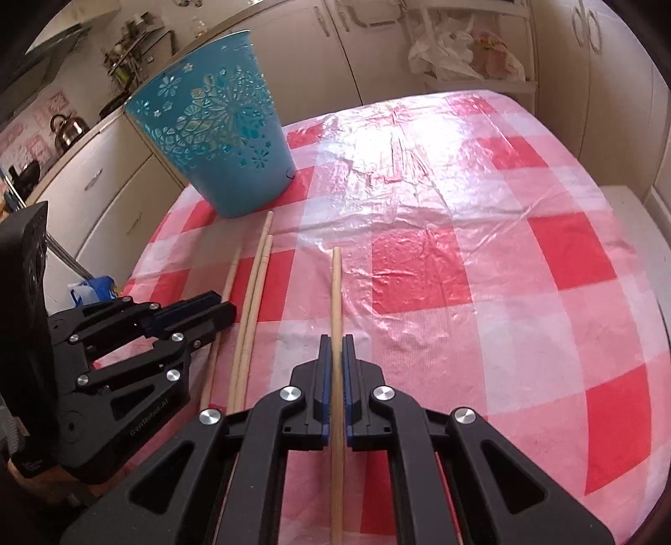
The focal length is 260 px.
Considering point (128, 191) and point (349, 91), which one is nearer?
point (349, 91)

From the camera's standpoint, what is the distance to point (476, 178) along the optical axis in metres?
0.168

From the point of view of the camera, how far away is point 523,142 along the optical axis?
0.174 m

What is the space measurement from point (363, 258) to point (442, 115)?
21.9 centimetres

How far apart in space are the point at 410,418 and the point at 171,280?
244mm

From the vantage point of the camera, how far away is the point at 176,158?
169 mm

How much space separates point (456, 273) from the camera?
0.134 meters

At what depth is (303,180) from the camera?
0.236 metres

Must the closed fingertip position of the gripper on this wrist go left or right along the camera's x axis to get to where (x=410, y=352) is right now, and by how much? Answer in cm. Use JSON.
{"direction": "right", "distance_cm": 3.4}

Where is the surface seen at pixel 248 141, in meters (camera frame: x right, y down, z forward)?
(-0.073, -0.114, 0.180)

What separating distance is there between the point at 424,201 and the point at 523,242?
0.075 meters

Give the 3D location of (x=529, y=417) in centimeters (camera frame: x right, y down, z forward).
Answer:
(8.6, 6.1, 7.9)

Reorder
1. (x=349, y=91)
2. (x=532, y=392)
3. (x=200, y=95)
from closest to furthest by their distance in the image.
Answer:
(x=532, y=392), (x=200, y=95), (x=349, y=91)

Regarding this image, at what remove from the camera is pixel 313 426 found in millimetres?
67

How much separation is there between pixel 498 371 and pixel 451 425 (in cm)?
5.5

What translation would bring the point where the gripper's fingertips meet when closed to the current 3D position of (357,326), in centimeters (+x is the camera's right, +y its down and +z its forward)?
(1.0, -1.2, 0.7)

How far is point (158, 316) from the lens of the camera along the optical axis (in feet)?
0.434

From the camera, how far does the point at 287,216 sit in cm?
21.0

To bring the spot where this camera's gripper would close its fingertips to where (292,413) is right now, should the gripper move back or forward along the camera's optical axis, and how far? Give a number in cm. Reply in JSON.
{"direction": "back", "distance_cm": 5.7}

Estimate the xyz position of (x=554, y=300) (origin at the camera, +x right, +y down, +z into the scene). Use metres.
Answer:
(0.117, 0.010, 0.102)

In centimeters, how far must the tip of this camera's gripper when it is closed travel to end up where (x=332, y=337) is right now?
0.9

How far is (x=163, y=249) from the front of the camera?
0.256m

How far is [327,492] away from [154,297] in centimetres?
23.4

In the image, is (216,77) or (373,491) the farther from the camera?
(216,77)

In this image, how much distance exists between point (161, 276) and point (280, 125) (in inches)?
7.69

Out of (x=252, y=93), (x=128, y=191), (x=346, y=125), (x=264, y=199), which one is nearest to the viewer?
(x=252, y=93)

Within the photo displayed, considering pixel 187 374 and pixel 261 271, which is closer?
pixel 187 374
